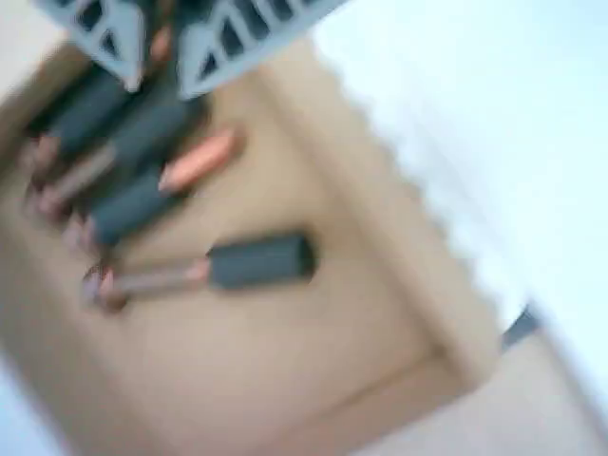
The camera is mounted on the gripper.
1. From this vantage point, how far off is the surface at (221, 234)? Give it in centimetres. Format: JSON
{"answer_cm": 24.4}
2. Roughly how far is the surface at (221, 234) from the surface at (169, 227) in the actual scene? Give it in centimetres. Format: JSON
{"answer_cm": 3.2}
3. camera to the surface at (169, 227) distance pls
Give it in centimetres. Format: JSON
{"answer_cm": 24.9}
